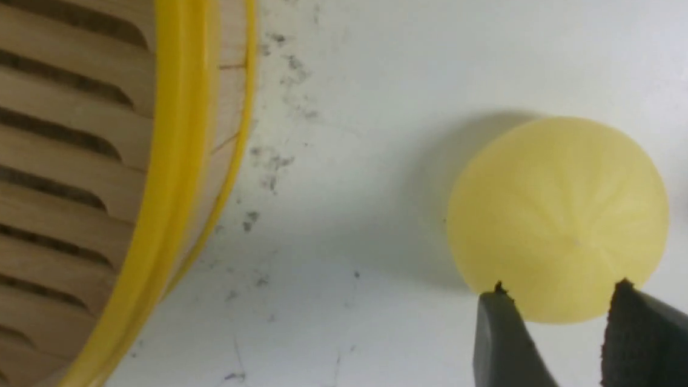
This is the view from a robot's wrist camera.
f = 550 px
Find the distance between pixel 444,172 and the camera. Roughly 16.3 cm from the viewpoint.
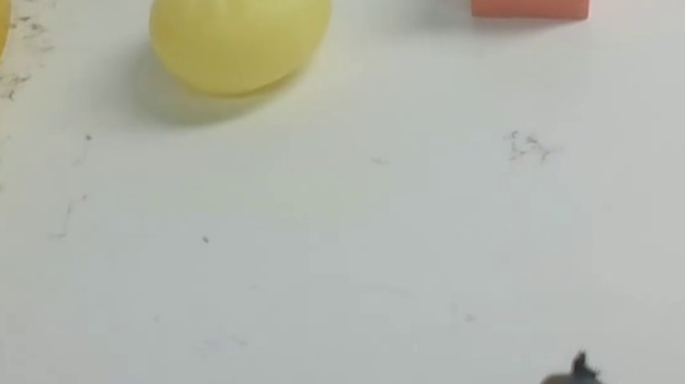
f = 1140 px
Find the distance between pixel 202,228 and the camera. Roughly 29.7 cm from the viewpoint.
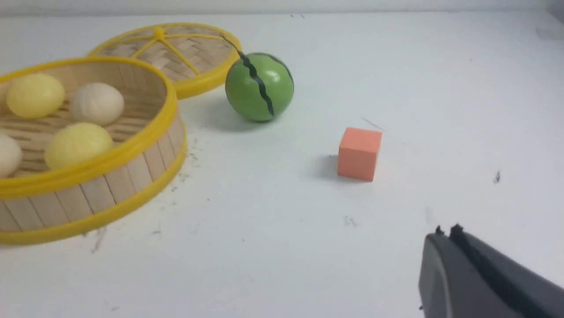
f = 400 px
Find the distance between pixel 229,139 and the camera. Roughly 42.5 cm from the viewpoint.
